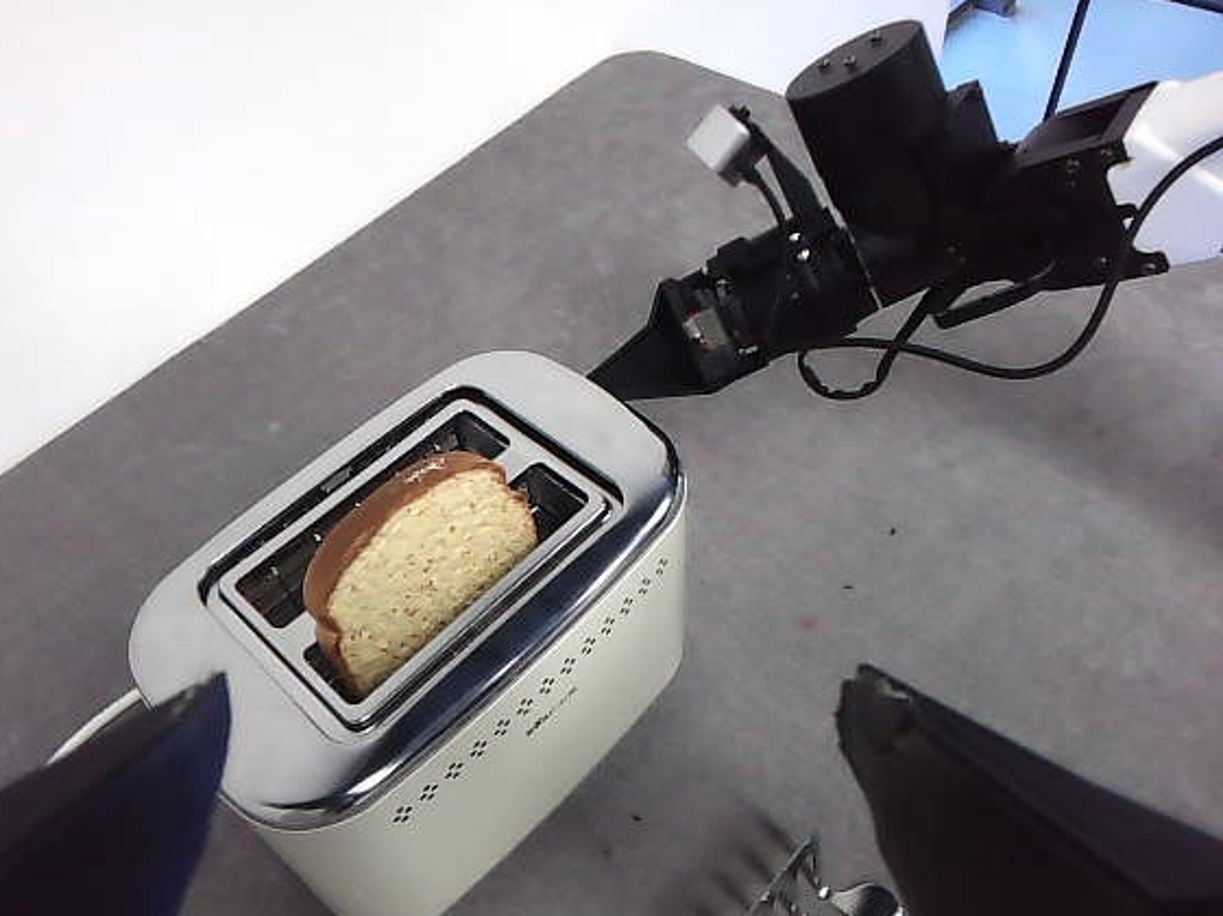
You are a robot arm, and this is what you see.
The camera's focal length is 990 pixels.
how wide the cream boxy toaster is?
0.247m wide.
So how far is the bread at (445, 528) from the cream boxy toaster at (391, 794)?
Close to 0.108m.
depth of the cream boxy toaster
Approximately 0.389m.
How long is the bread, as best you can tell?
Approximately 0.104m.
